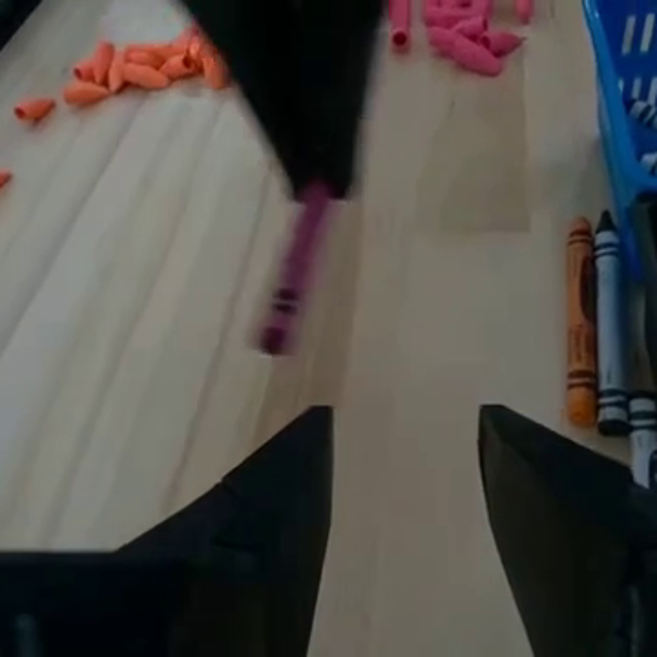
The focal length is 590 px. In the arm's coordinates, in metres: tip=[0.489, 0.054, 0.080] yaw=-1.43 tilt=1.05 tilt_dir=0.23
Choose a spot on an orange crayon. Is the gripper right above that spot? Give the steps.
Orange crayon: pixel (579, 320)
Where the gripper would land: (445, 568)
Offset right in the image ≈ 0.053 m
Offset up in the image ≈ 0.072 m
Image right, in the arm's axes = (cos(yaw), sin(yaw)) = (cos(-1.43), sin(-1.43)) = (0.140, -0.990)
Image up, in the arm's axes = (-sin(yaw), cos(yaw)) = (0.990, 0.140)
Move = offset right × image right + offset up × image up = 0.053 × (0.140, -0.990) + 0.072 × (0.990, 0.140) = (0.079, -0.042) m
Goal = tip + move = (0.489, 0.054) + (0.079, -0.042) = (0.568, 0.012) m
Distance to move = √(0.079² + (-0.042)²) = 0.089 m
Lined up (within 0.02 m)? 0.089 ≥ 0.02, so no
